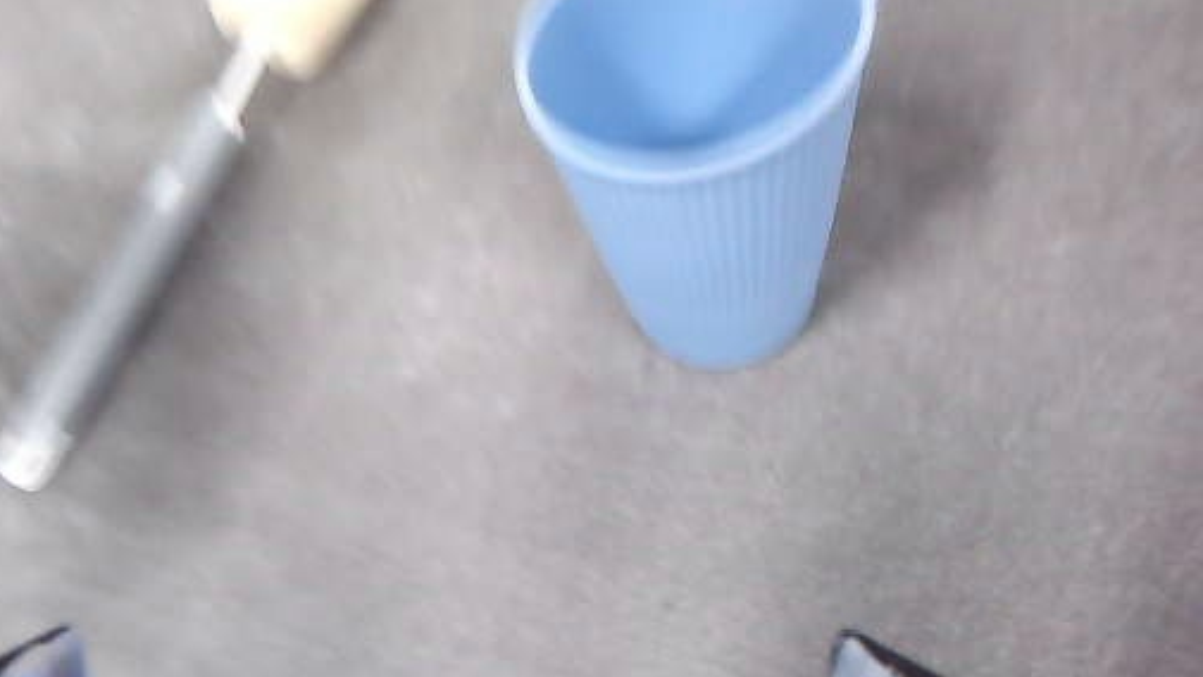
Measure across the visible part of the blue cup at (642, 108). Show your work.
Actual size ≈ 8.0 cm
Endpoints: (517, 82), (846, 151)
Apparent size = √((846 - 517)² + (151 - 82)²) = 336 px
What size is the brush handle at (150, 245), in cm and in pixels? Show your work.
Actual size ≈ 17.0 cm
Endpoints: (10, 479), (235, 105)
Apparent size = √((235 - 10)² + (479 - 105)²) = 436 px
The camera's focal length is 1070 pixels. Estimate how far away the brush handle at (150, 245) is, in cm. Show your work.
Distance = focal length × actual size / apparent size = 1070 × 17.0 / 436 = 41.7 cm
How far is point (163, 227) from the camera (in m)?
0.414
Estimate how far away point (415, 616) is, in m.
0.326
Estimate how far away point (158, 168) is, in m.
0.448
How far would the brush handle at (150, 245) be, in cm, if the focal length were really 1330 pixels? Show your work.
Distance = focal length × actual size / apparent size = 1330 × 17.0 / 436 = 51.9 cm
